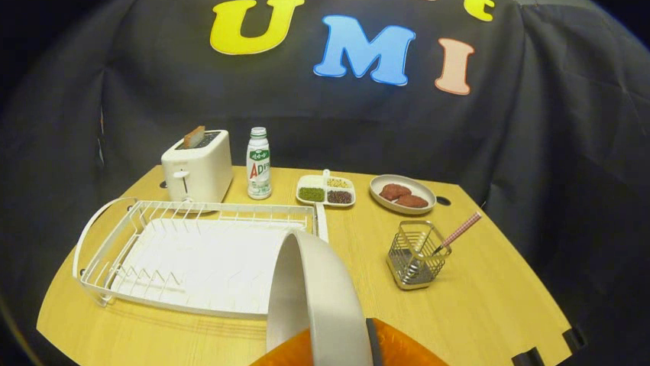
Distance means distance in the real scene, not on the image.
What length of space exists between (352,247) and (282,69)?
0.697 metres

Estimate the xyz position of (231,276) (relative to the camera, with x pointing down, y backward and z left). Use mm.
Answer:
(169, -369, 160)

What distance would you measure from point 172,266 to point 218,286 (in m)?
0.113

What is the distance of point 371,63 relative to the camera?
31.62 inches

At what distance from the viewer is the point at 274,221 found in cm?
51.2

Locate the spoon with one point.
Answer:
[460, 231]

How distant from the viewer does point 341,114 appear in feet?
2.871

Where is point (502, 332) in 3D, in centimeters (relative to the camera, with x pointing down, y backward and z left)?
(26.7, -25.7, -28.8)

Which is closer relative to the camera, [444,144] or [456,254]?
[456,254]

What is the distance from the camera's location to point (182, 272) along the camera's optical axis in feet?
1.187

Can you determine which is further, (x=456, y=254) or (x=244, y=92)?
(x=244, y=92)

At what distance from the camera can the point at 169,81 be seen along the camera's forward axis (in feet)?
2.276

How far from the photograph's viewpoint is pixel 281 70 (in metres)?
0.772

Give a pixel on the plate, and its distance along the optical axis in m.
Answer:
[322, 322], 0.084 m

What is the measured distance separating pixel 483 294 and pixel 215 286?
1.558 feet

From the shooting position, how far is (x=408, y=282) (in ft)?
1.182

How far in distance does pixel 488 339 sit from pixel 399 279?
7.86 inches

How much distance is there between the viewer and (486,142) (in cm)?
93.7

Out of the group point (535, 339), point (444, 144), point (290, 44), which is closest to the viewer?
point (535, 339)
